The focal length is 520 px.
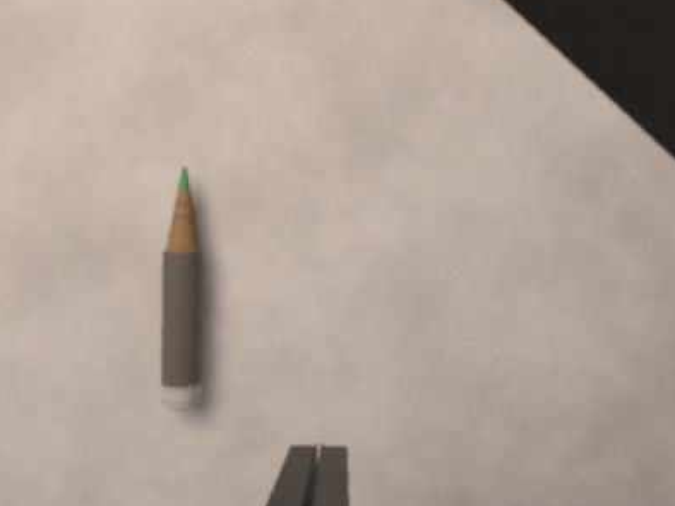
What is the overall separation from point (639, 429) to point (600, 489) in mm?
35

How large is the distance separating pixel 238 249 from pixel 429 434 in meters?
0.12

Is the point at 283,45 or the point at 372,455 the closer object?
the point at 283,45

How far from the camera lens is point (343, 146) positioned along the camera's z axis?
231 millimetres

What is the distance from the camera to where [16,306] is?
0.24 meters

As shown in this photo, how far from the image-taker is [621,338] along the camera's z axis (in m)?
0.24

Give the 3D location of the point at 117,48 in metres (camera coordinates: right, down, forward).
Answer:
(-0.094, -0.087, 0.226)

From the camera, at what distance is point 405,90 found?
22.9 cm

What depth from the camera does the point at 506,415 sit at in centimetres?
24.6

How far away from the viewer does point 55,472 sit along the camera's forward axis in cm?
24.5

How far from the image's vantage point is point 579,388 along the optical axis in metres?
0.24

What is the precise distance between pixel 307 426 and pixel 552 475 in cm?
12.1

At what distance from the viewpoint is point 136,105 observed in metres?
0.23

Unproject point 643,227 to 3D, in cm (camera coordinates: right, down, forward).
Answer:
(14.2, -1.2, 23.7)

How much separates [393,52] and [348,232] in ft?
0.27
